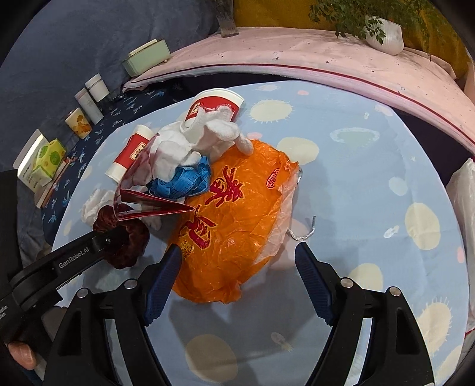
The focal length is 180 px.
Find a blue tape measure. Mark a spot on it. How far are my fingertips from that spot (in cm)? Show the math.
Where the fingertips would meet: pixel (240, 250), depth ≈ 12.9 cm
Blue tape measure: pixel (184, 181), depth ≈ 13.3 cm
Forward = object depth − fingertip depth = 13.3 − 12.9 = 0.4 cm
Right of the fingertips ≈ -4.2 cm
Down from the fingertips ≈ -5.0 cm
Distance = √(forward² + right² + down²) = √(0.4² + (-4.2)² + (-5.0)²) = 6.5 cm
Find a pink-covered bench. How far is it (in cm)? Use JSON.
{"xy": [326, 65], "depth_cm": 23.4}
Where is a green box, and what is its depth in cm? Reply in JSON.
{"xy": [145, 56], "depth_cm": 50.1}
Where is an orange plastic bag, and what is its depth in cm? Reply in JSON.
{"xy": [237, 225], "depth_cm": 11.6}
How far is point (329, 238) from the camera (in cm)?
13.3
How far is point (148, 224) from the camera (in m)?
0.18
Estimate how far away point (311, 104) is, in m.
0.23
